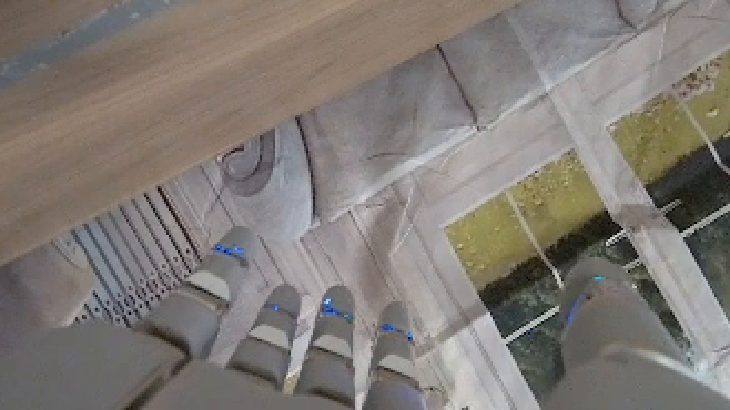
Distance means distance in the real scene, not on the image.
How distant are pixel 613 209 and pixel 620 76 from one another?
124 mm

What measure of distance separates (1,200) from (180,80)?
0.139 m

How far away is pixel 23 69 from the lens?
21.3cm

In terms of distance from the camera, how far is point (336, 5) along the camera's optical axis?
31.5 cm

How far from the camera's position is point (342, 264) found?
0.498 m

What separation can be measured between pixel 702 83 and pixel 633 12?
0.307ft

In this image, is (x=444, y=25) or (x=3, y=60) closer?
(x=3, y=60)

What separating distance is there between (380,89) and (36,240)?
0.338 meters

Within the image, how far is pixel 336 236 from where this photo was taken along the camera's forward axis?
1.638ft

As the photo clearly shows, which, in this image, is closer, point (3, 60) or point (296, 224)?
point (3, 60)

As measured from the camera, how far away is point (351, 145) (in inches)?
19.85

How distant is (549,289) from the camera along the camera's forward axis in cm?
48.3

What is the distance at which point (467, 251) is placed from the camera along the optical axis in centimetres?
49.5

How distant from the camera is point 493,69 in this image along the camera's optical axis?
1.705 ft

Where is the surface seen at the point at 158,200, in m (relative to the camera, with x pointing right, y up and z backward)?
(-0.196, 0.002, -0.467)

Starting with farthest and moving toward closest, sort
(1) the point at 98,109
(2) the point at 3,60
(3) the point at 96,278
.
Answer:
(3) the point at 96,278 → (1) the point at 98,109 → (2) the point at 3,60

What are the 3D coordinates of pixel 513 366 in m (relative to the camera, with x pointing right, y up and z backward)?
(0.146, -0.150, -0.476)

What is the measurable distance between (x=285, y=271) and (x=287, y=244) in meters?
0.025

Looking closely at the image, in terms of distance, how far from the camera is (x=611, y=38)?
20.83 inches

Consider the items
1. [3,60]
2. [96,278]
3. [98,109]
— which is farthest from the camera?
[96,278]

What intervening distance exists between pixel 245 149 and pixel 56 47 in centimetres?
27.5

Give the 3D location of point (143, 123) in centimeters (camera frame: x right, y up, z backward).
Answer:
(-14.1, 4.6, -31.9)
